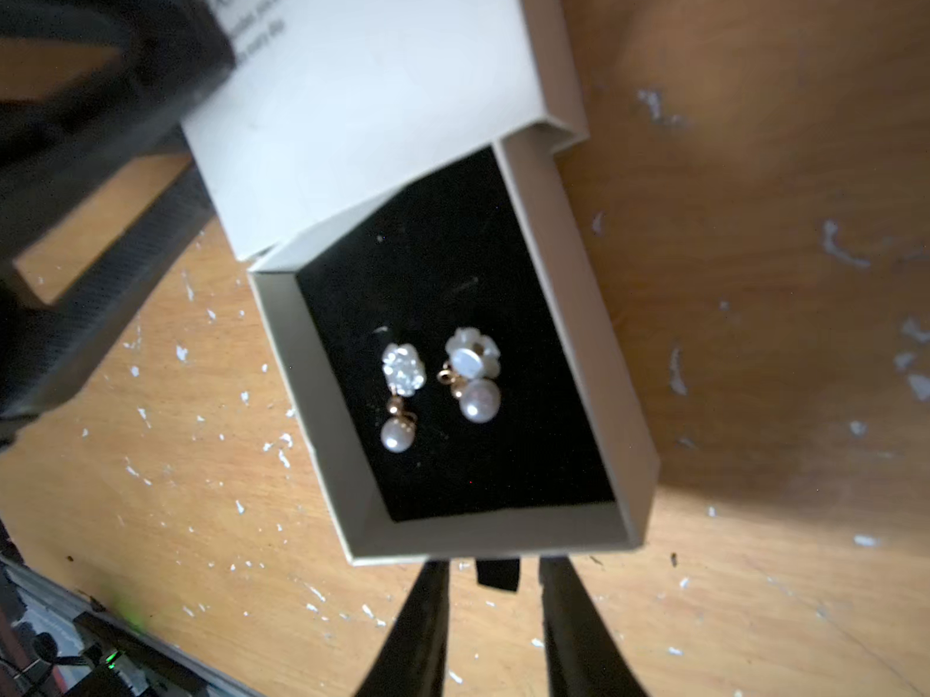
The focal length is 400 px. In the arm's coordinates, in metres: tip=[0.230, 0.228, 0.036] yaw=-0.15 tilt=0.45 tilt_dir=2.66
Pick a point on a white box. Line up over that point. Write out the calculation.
White box: pixel (365, 113)
Going straight down, the gripper lands at: (526, 485)
Offset right in the image ~ -0.023 m
Offset up in the image ~ 0.092 m
Image right, in the arm's axes = (cos(yaw), sin(yaw)) = (cos(-0.15), sin(-0.15)) = (0.989, -0.149)
Image up, in the arm's axes = (-sin(yaw), cos(yaw)) = (0.149, 0.989)
Move = offset right * image right + offset up * image up = -0.023 * (0.989, -0.149) + 0.092 * (0.149, 0.989) = (-0.009, 0.094) m
Target = tip + move = (0.230, 0.228) + (-0.009, 0.094) = (0.221, 0.322) m
Length of the move = sqrt((-0.009)**2 + 0.094**2) = 0.094 m
Lined up before the move (within 0.02 m)? 0.094 >= 0.02, so no
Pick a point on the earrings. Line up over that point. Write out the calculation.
Earrings: pixel (473, 373)
Going straight down, the gripper lands at: (526, 485)
Offset right in the image ~ -0.012 m
Offset up in the image ~ 0.039 m
Image right, in the arm's axes = (cos(yaw), sin(yaw)) = (cos(-0.15), sin(-0.15)) = (0.989, -0.149)
Image up, in the arm's axes = (-sin(yaw), cos(yaw)) = (0.149, 0.989)
Move = offset right * image right + offset up * image up = -0.012 * (0.989, -0.149) + 0.039 * (0.149, 0.989) = (-0.006, 0.040) m
Target = tip + move = (0.230, 0.228) + (-0.006, 0.040) = (0.224, 0.268) m
Length of the move = sqrt((-0.006)**2 + 0.040**2) = 0.040 m
Lined up before the move (within 0.02 m)? 0.040 >= 0.02, so no
